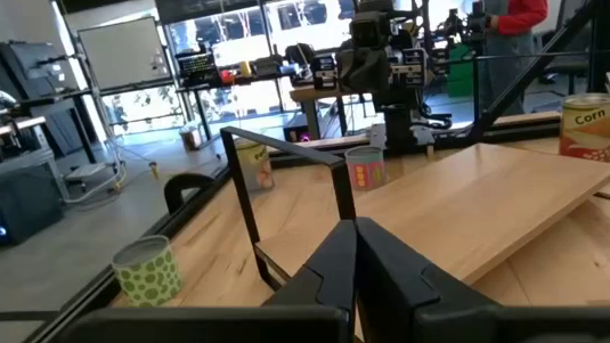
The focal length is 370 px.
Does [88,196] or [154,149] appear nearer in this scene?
[88,196]

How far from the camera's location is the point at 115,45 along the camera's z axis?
3.902 meters

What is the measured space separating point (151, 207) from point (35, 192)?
2.963ft

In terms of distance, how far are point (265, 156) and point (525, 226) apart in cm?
42.6

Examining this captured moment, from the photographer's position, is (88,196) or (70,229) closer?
(70,229)

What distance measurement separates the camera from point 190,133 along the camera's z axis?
4154 mm

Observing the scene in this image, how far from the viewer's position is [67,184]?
3.596 m

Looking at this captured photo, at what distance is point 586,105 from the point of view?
48.8 cm

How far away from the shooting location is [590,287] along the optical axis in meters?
0.316

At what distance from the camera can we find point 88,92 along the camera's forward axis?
395.8 cm

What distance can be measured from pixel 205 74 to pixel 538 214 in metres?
3.792

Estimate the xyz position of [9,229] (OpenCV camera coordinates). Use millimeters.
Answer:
(-2160, 426, 2759)

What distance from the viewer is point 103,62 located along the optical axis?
13.027 ft

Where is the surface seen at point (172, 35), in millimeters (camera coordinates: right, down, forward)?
(-1399, -1439, 3946)

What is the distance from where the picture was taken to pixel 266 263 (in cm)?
42.2

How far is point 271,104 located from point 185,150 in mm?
1172

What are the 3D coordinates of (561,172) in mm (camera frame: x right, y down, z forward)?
(314, 1, 437)

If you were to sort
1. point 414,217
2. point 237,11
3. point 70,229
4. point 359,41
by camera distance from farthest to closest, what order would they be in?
point 237,11
point 70,229
point 359,41
point 414,217

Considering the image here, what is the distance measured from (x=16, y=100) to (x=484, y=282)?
14.066ft

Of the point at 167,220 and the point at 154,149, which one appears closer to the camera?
the point at 167,220

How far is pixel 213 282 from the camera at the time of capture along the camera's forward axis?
0.440 metres

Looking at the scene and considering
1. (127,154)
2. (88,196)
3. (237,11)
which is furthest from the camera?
(127,154)

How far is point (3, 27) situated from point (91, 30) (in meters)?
0.811
